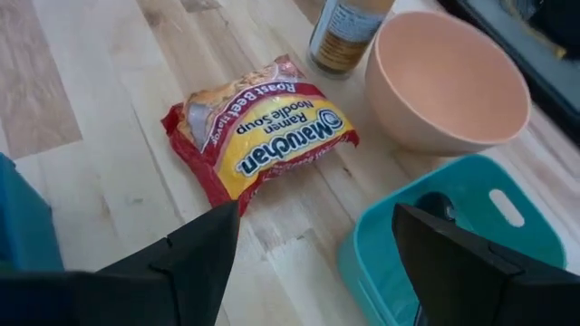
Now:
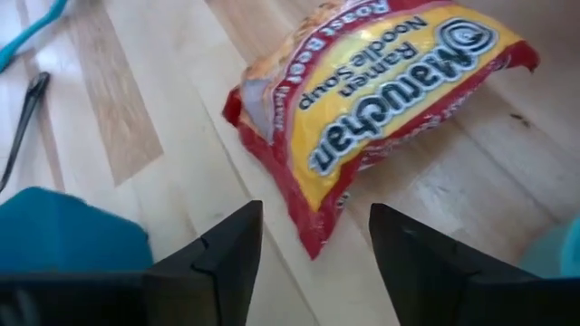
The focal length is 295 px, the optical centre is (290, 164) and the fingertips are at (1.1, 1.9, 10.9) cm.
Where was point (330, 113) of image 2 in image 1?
[257, 140]
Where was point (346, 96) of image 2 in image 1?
[267, 133]
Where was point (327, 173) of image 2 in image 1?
[250, 175]
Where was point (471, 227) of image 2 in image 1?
[316, 228]
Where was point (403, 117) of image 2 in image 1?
[296, 152]
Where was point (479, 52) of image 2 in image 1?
[335, 130]
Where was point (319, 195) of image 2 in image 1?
[240, 189]
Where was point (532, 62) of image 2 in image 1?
[356, 142]
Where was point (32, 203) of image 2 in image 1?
out of view
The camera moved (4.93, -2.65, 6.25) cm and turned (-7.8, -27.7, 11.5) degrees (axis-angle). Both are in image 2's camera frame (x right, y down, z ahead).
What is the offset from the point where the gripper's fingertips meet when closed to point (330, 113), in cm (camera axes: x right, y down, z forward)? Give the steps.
Match in image 1: (257, 140)
Lens distortion: small
Corrected for the turn = (257, 140) rotated by (7.8, 27.7, -11.5) degrees = (396, 88)
Disparity in x = 396 - 330 = 66 px
Pixels from centre = 396 - 290 = 106 px
Depth = (focal length * move right - pixels from centre * move ahead) / disparity = (295 * 4.93 - 106 * 6.25) / 66 = (1454.35 - 662.5) / 66 = 791.85 / 66 = 12.0 cm
Right of the camera = (x - centre x) * depth / focal length = (330 - 290) * 12.0 / 295 = 1.6 cm
Down from the camera = (y - centre y) * depth / focal length = (113 - 164) * 12.0 / 295 = -2.1 cm
Offset = (right, down, depth) - fingertips = (1.6, -2.1, 12.0) - (1.1, 1.9, 10.9) = (0.5, -4.0, 1.1) cm
Between the fingers? no
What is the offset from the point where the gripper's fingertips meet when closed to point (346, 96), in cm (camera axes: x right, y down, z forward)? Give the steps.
Match in image 1: (267, 133)
Lens distortion: small
Corrected for the turn = (267, 133) rotated by (7.8, 27.7, -11.5) degrees = (406, 77)
Disparity in x = 406 - 346 = 60 px
Pixels from centre = 406 - 290 = 116 px
Depth = (focal length * move right - pixels from centre * move ahead) / disparity = (295 * 4.93 - 116 * 6.25) / 60 = (1454.35 - 725) / 60 = 729.35 / 60 = 12.2 cm
Right of the camera = (x - centre x) * depth / focal length = (346 - 290) * 12.2 / 295 = 2.3 cm
Down from the camera = (y - centre y) * depth / focal length = (96 - 164) * 12.2 / 295 = -2.8 cm
Offset = (right, down, depth) - fingertips = (2.3, -2.8, 12.2) - (1.1, 1.9, 10.9) = (1.2, -4.7, 1.3) cm
Between the fingers? no
